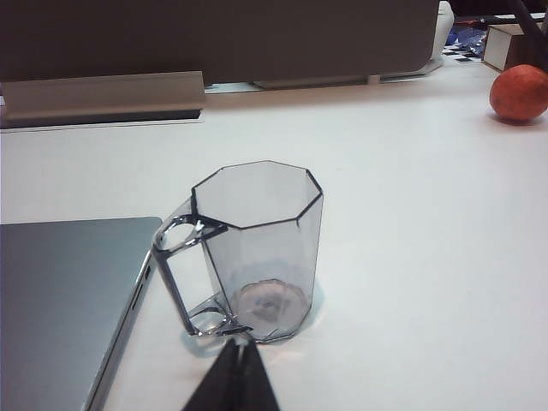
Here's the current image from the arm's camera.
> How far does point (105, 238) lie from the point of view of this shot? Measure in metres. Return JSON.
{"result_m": 0.341}
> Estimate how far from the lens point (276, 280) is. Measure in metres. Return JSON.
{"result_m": 0.240}
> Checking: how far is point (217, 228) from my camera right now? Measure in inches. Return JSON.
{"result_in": 8.3}
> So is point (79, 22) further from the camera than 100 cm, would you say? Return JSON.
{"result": false}
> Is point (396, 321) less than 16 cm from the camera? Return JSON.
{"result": false}
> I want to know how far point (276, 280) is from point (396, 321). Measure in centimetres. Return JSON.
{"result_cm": 9.7}
